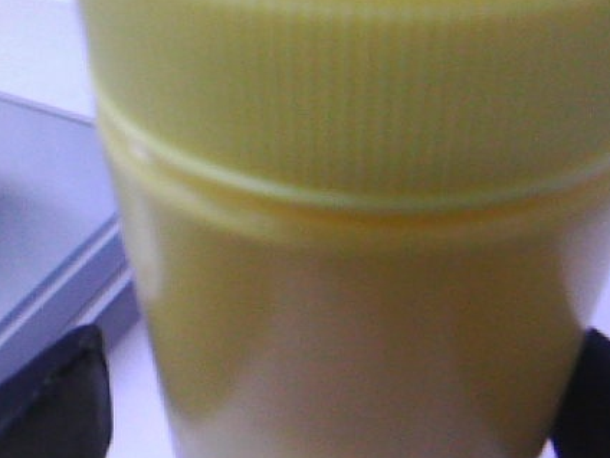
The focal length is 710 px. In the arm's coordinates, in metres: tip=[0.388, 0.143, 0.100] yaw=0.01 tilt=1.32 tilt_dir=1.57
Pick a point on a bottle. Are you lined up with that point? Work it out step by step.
Bottle: at (379, 68)
Where the gripper would land if it went straight down: (346, 377)
Error right in the picture ~ 0.003 m
Error up in the picture ~ -0.015 m, ignoring height (the point only appears above the landing spot because of the viewpoint)
Picture right, in the arm's axes = (cos(yaw), sin(yaw)) = (cos(0.01), sin(0.01)) = (1.000, 0.010)
Picture up, in the arm's axes = (-sin(yaw), cos(yaw)) = (-0.010, 1.000)
Move = error right * picture right + error up * picture up = 0.003 * (1.000, 0.010) + (-0.015) * (-0.010, 1.000) = (0.003, -0.015) m
New position = tip + move = (0.388, 0.143) + (0.003, -0.015) = (0.391, 0.128) m
Distance to move = sqrt(0.003**2 + (-0.015)**2) = 0.015 m
Lined up (within 0.02 m)? 0.015 < 0.02, so yes
